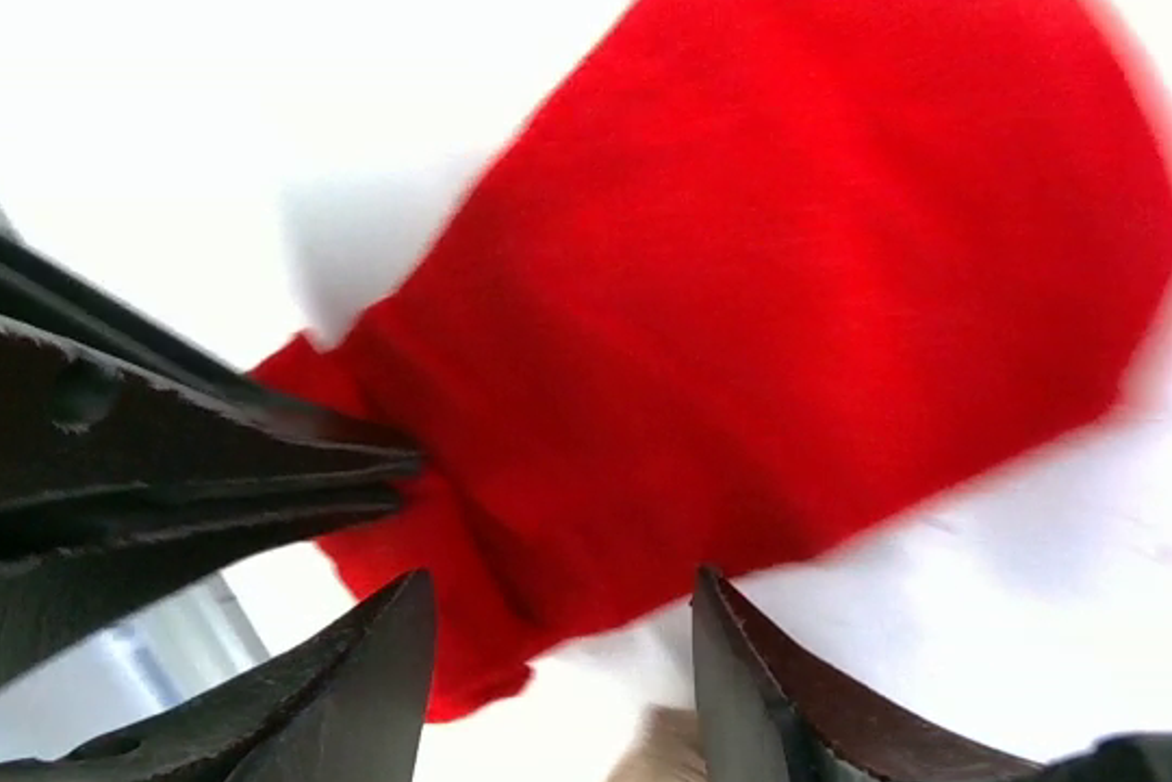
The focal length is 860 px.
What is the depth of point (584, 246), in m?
0.14
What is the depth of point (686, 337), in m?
0.13
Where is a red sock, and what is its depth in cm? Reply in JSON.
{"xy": [836, 237], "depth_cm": 11.6}
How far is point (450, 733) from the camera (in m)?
0.23
